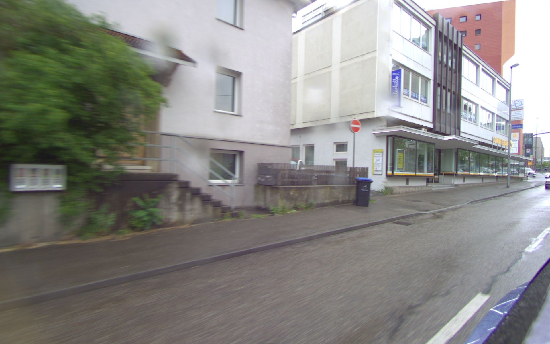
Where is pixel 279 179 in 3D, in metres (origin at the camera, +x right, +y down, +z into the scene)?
(0.25, 0.33, 9.11)

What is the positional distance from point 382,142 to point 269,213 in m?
10.0

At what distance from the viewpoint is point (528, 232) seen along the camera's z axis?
22.8ft

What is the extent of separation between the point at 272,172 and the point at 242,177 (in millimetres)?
1205

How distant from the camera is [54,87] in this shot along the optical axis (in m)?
4.37

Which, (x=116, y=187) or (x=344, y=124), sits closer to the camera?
(x=116, y=187)

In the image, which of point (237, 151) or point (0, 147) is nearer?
point (0, 147)

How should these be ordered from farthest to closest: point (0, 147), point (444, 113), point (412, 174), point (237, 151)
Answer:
point (444, 113) → point (412, 174) → point (237, 151) → point (0, 147)

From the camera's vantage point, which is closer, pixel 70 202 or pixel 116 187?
pixel 70 202

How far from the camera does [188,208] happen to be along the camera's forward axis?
7.00 metres

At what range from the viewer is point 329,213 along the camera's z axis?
8909 millimetres

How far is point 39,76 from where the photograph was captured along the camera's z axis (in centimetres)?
384

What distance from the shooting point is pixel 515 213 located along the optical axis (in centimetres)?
982

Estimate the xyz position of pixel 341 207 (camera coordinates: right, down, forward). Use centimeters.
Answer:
(251, 133, 1024)

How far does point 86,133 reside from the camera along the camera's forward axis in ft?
17.5

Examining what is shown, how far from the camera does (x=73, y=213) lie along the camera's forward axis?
5392mm

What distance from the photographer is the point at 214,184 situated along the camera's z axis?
755cm

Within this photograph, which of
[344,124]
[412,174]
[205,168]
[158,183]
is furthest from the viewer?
[344,124]

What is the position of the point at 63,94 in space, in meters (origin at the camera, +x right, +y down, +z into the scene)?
(-3.04, -1.05, 4.16)

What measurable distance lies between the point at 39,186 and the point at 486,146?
28.5 m

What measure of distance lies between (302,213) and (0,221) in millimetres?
6802

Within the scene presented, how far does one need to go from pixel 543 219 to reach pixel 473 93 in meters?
18.6

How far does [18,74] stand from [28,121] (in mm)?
672
